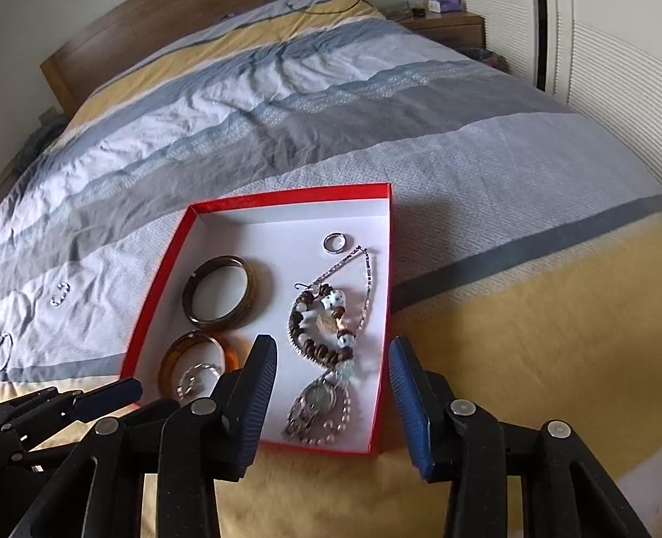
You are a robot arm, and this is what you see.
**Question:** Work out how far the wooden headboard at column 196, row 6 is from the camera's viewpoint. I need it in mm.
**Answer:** Around 1177 mm.

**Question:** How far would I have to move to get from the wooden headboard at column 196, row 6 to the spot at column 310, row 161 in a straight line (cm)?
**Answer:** I'd say 158.4 cm.

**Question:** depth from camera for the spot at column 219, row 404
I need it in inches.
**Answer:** It's about 3.1 in away.

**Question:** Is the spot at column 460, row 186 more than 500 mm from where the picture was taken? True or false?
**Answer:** false

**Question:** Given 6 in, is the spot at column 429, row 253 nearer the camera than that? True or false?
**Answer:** false

